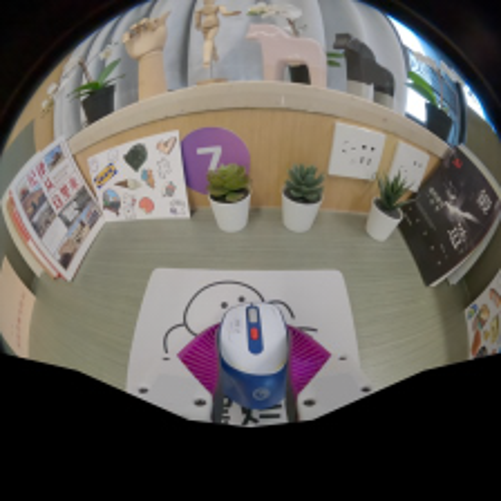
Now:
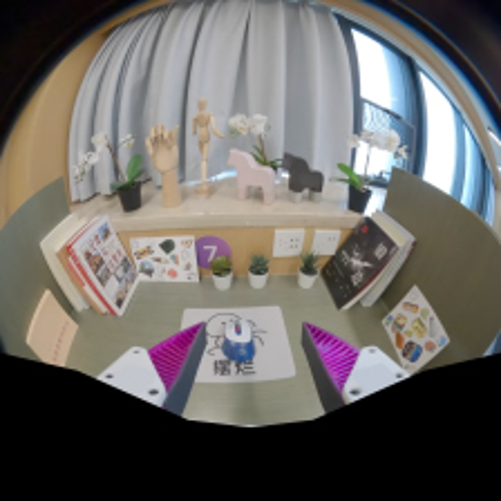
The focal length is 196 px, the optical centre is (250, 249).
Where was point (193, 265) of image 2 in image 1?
[179, 185]
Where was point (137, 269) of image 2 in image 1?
[100, 205]
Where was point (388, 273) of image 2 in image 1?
[484, 239]
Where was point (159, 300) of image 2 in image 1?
[122, 252]
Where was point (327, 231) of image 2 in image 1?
[413, 149]
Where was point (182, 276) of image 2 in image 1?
[161, 208]
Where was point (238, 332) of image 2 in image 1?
[254, 343]
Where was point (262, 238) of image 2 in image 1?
[312, 135]
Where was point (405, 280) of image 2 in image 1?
[494, 255]
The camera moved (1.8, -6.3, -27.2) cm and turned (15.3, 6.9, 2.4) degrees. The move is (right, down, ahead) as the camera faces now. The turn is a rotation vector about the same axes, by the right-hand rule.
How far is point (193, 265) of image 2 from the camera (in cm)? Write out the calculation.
In image 1: (179, 185)
Lens distortion: too large to triangulate
Depth by eye ≈ 55.8 cm
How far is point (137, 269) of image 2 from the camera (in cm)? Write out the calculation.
In image 1: (100, 205)
Lens distortion: too large to triangulate
Depth by eye ≈ 54.9 cm
